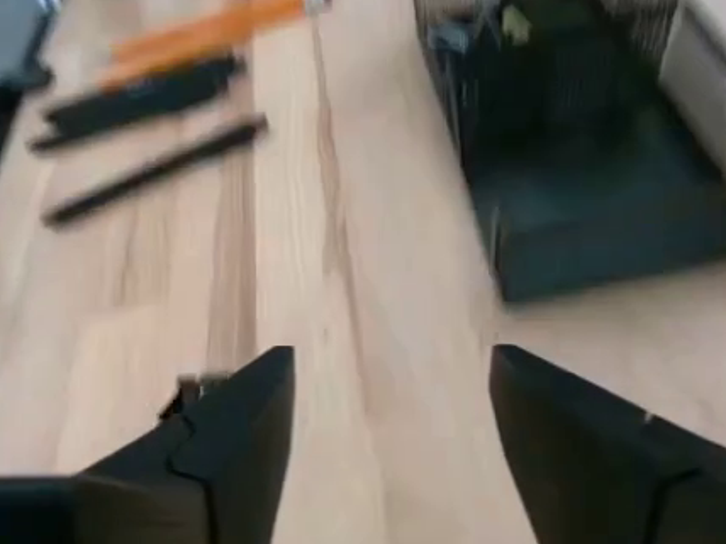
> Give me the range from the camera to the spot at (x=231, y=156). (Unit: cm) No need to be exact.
About 32 centimeters.
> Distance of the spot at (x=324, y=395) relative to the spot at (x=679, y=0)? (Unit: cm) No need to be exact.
~22 centimeters
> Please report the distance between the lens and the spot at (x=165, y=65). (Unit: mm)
383 millimeters, roughly.
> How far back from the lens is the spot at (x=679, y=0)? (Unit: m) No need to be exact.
I'd estimate 0.24 meters.
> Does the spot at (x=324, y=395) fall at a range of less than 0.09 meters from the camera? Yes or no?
No.
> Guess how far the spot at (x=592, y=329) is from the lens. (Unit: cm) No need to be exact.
22 centimeters.
